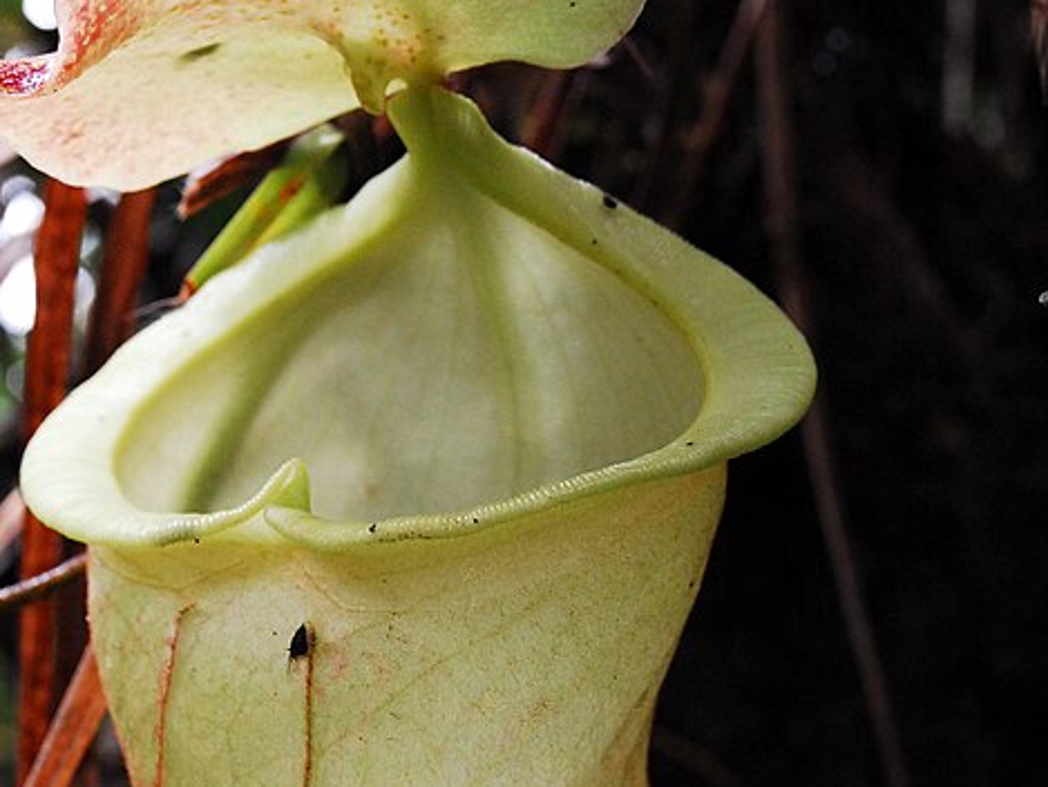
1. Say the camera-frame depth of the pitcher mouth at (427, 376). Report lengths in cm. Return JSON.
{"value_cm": 29.3}
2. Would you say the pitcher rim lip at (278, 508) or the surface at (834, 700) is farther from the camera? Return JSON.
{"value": "surface at (834, 700)"}
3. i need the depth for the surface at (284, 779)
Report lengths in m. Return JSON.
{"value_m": 0.257}
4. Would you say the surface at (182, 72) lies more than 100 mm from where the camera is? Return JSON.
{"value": true}
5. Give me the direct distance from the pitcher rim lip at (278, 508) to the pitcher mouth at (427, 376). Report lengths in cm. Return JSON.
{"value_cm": 4.4}
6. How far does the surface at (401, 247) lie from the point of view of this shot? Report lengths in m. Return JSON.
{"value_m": 0.291}
